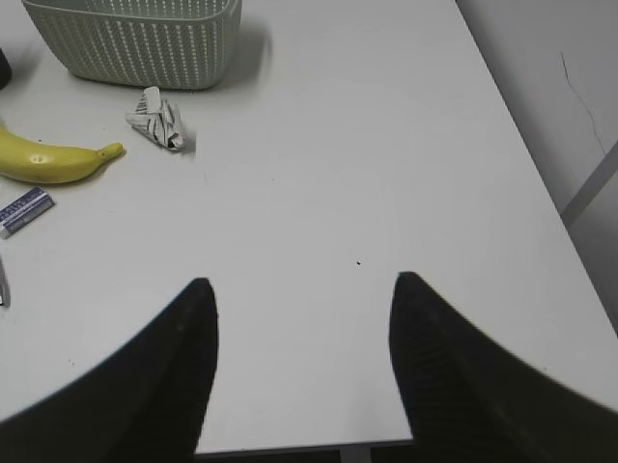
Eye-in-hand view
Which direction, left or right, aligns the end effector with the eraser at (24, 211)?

The eraser at (24, 211)? left.

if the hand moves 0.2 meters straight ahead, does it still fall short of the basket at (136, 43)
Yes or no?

Yes.

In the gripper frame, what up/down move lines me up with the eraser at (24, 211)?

You'd move 8.7 centimeters down.

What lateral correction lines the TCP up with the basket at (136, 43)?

It comes to 15.4 centimeters left.

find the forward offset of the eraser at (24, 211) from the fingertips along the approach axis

Around 26.3 centimeters to go.

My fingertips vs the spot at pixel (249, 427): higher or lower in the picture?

The fingertips are higher in the picture.

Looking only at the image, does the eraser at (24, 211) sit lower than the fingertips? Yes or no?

No.

